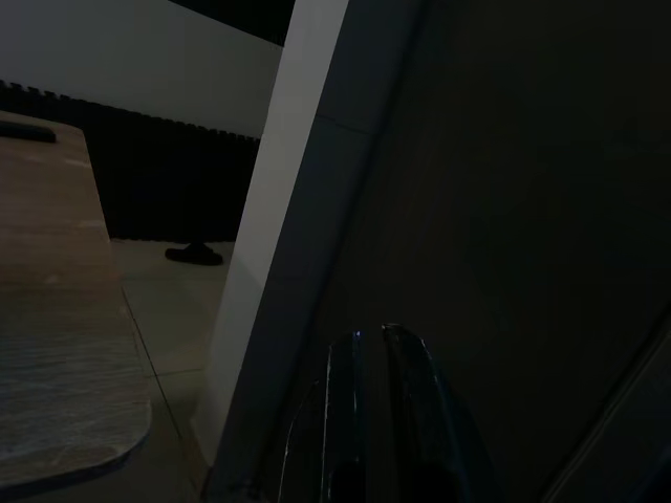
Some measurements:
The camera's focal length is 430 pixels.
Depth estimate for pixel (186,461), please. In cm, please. 87.6 centimeters
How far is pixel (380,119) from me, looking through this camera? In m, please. 0.645 meters
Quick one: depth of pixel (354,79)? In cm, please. 59.3 centimeters
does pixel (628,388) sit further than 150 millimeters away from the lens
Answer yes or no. yes
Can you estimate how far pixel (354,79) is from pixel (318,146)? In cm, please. 10.7 centimeters
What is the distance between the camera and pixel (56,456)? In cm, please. 18.0 centimeters
